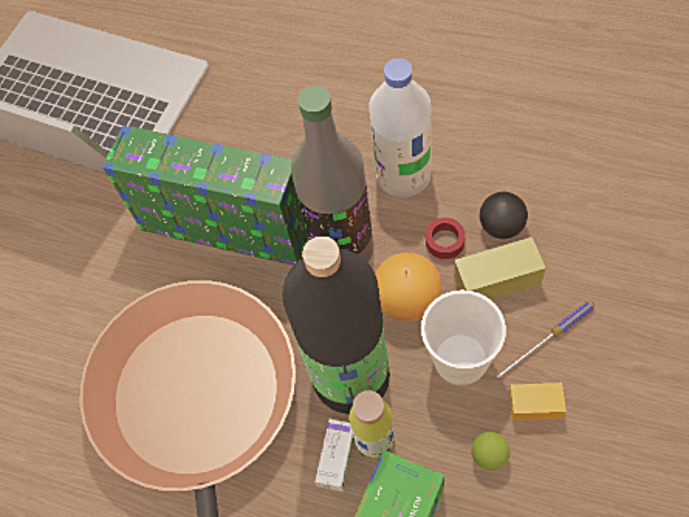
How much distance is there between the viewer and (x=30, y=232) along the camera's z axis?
1131 millimetres

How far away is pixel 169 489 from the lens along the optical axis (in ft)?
3.029

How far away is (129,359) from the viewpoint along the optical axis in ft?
3.400

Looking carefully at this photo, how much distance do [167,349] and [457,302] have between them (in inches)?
13.51

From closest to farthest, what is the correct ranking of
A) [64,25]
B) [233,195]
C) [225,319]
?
[233,195] < [225,319] < [64,25]

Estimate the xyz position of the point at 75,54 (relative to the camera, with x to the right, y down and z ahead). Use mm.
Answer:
(-382, -289, 1243)

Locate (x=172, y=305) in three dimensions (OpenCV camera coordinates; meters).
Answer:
(-0.202, 0.055, 1.042)

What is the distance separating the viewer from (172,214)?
41.06 inches

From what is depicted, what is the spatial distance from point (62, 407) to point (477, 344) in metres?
0.481

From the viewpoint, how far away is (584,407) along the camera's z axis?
3.180 ft

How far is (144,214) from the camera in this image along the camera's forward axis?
1067mm

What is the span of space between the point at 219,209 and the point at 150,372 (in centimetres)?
20.7

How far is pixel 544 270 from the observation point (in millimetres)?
1002

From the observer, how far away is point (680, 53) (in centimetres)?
116.7

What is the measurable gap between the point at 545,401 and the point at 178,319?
43.1cm

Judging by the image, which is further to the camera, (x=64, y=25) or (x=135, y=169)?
(x=64, y=25)
